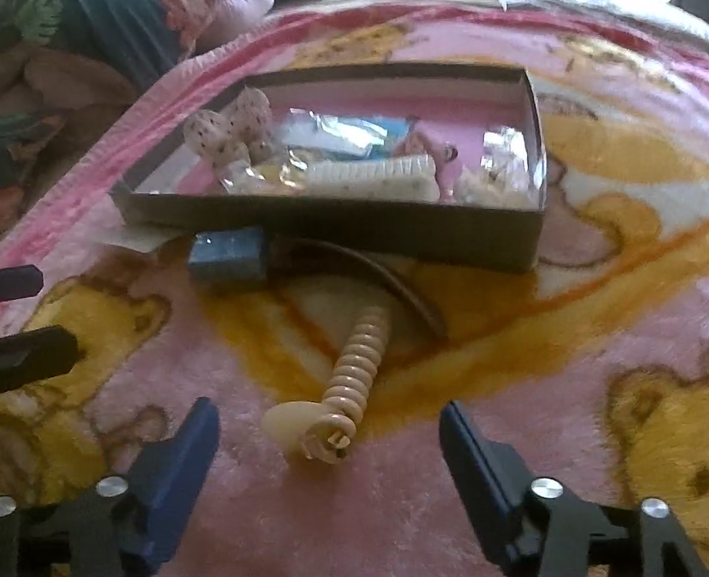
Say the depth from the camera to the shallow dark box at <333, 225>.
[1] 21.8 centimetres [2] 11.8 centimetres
[1]
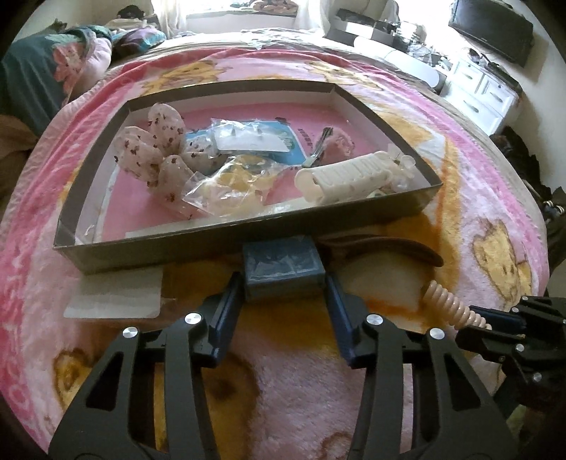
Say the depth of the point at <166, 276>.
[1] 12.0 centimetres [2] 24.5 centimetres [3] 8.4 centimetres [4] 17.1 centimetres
[1]
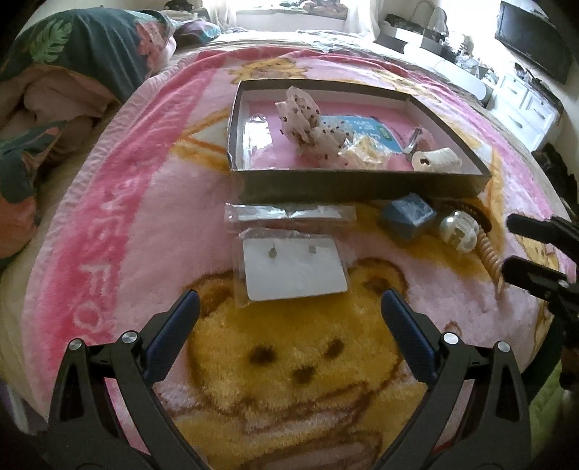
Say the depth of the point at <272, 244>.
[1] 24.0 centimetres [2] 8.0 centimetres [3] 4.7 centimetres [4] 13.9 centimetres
[4]
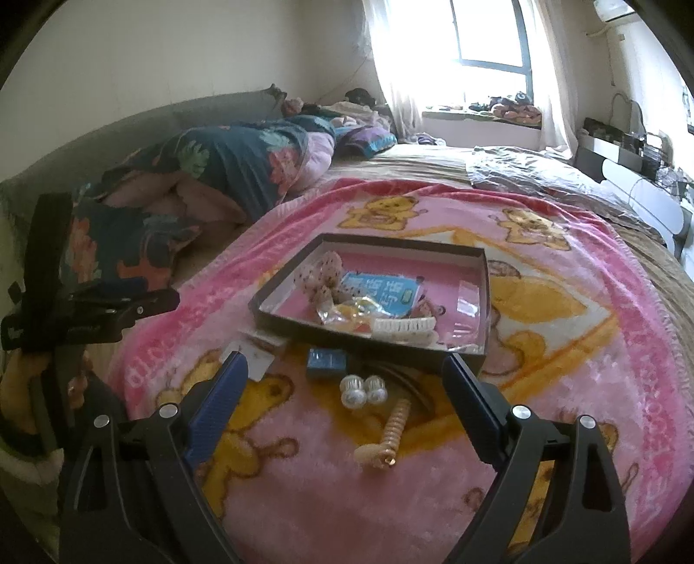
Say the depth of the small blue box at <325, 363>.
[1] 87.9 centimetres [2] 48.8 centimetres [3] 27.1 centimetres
[3]
